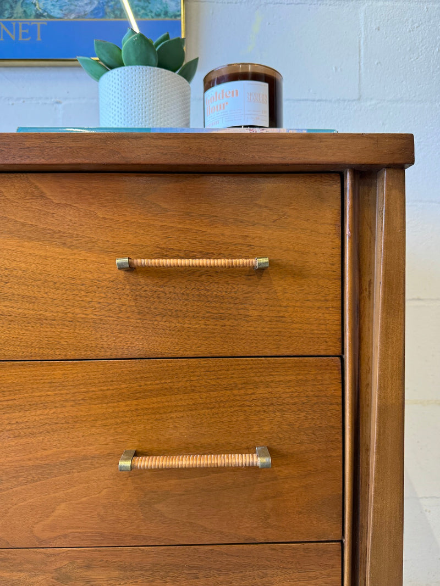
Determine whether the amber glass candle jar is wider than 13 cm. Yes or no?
no
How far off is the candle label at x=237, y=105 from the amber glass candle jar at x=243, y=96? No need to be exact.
1 cm
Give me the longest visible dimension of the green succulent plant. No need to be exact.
14 cm
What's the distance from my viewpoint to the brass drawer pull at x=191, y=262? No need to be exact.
48 cm
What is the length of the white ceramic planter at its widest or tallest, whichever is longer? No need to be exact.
10 cm
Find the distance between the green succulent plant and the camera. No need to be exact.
61 cm
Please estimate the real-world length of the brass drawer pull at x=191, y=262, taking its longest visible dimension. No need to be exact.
14 cm
